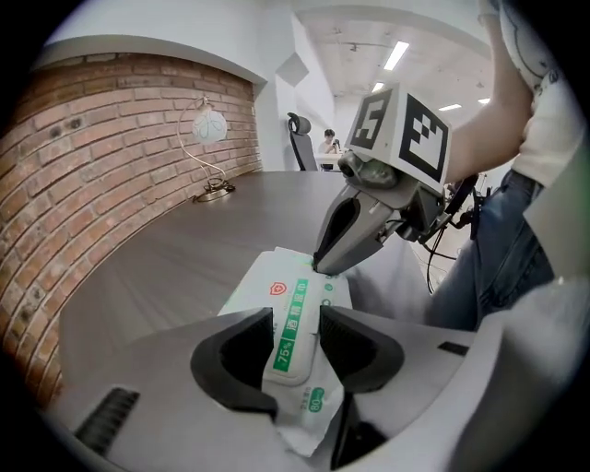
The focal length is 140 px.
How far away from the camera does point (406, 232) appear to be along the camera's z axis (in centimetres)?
13.0

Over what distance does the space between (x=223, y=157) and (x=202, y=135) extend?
0.360 meters

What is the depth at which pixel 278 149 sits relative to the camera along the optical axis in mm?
979

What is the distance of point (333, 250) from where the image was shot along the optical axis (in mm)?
140

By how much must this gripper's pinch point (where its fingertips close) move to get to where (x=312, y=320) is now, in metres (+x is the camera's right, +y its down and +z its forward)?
(0.006, 0.021, 0.001)

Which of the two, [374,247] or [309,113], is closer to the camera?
[374,247]

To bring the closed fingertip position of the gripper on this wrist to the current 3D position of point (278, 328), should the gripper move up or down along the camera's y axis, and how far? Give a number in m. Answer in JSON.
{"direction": "down", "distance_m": 0.026}

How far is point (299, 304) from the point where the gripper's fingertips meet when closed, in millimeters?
15

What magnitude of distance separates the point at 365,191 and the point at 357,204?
1.6cm

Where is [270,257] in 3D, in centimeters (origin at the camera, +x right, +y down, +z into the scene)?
(-3.4, 2.8, 17.7)

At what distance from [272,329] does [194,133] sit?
0.630 m

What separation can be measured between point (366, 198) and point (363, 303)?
0.124 m

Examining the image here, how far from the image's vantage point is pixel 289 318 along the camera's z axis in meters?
0.112

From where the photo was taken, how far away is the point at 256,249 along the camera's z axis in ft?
0.812

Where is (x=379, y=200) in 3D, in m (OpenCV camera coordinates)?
(0.071, -0.031, 0.107)

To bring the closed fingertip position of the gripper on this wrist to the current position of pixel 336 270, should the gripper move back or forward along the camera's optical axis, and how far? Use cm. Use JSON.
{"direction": "forward", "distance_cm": 3.4}

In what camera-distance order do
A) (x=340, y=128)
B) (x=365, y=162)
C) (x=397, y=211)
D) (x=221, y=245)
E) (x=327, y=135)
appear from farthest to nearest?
1. (x=340, y=128)
2. (x=327, y=135)
3. (x=221, y=245)
4. (x=365, y=162)
5. (x=397, y=211)

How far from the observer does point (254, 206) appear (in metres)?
0.407

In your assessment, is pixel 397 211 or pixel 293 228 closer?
pixel 397 211

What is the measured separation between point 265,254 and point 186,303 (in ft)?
0.456

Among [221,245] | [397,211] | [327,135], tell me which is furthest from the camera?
[327,135]

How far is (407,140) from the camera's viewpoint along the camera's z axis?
6.5 cm

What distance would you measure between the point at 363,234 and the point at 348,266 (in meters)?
0.042

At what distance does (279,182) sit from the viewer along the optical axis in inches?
24.81

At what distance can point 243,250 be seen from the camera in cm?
24.7

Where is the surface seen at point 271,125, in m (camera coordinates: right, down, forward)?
(-0.190, -0.838, 0.878)

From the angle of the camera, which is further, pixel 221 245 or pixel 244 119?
pixel 244 119
